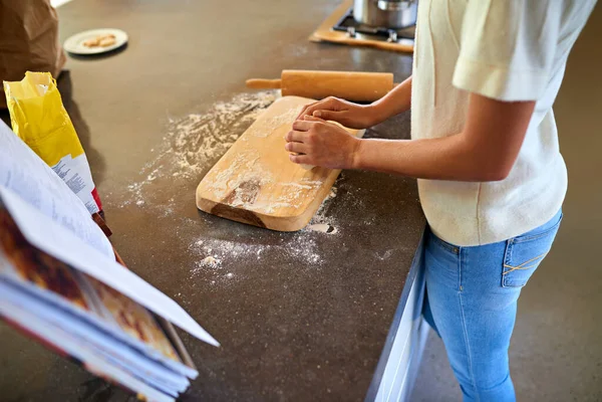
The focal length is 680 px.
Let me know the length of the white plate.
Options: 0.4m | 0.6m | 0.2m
0.2m
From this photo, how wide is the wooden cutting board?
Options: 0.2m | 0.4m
0.2m
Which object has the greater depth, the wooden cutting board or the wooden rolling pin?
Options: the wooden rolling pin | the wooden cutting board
the wooden rolling pin
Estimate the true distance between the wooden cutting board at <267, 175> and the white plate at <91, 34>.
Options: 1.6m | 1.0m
1.0m
